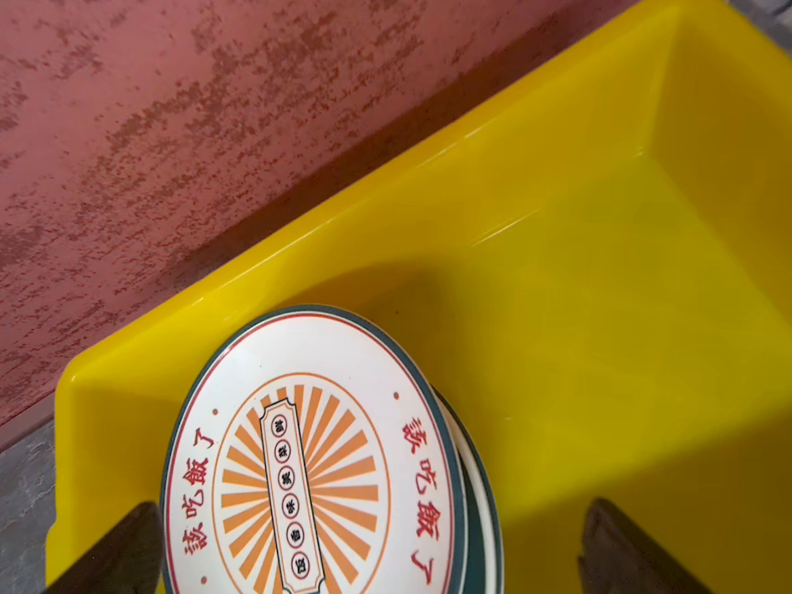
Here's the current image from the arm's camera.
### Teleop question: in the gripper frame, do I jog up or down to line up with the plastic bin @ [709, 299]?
down

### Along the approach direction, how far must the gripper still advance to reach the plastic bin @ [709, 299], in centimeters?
13.3 centimeters

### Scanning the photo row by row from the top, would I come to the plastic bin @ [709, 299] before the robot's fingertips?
yes

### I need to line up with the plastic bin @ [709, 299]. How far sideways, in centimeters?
17.4 centimeters to the right

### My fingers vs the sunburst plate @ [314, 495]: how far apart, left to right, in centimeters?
2.3 centimeters to the left

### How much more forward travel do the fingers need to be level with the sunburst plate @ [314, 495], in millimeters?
94 millimeters

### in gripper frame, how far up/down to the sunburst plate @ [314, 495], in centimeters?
10.7 centimeters down

